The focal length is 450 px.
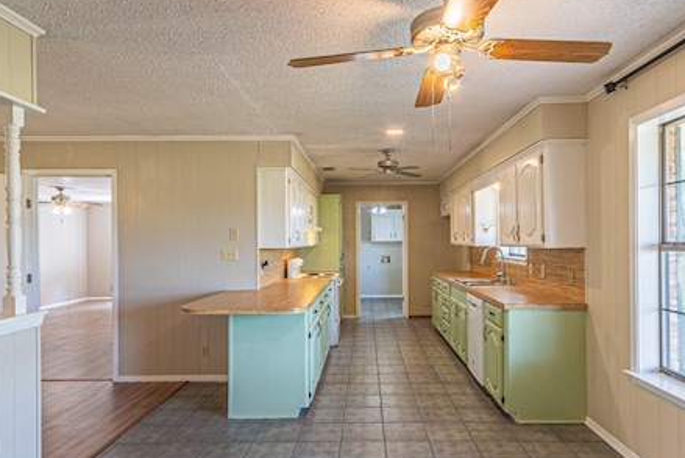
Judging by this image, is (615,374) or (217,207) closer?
(615,374)

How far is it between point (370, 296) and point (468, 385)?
6717mm

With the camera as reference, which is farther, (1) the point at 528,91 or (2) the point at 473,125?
(2) the point at 473,125

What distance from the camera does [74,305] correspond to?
32.8 ft

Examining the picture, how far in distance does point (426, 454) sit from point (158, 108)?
10.6 feet

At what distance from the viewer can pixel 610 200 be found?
9.59 ft

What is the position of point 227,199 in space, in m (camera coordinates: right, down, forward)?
(-1.13, -0.29, 4.53)

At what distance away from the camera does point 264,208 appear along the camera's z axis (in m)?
4.53

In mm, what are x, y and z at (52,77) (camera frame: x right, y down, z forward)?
(-1850, -966, 3000)

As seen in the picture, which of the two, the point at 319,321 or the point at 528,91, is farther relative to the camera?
the point at 319,321

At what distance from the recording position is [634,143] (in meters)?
2.64

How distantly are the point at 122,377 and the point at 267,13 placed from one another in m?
3.83

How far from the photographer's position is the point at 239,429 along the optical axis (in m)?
3.30

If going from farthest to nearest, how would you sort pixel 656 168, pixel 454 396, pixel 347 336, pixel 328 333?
pixel 347 336 > pixel 328 333 > pixel 454 396 > pixel 656 168

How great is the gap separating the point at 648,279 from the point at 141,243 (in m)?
4.27

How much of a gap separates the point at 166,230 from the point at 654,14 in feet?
13.7

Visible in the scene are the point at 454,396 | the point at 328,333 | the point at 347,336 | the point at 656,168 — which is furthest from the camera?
the point at 347,336

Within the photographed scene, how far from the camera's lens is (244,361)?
138 inches

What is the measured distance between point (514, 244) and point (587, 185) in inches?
33.6

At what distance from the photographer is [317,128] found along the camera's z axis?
4290mm

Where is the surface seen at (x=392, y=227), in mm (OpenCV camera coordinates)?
(1223, -27, 10765)

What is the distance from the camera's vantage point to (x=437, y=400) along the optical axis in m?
3.76

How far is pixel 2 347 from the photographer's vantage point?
210 centimetres
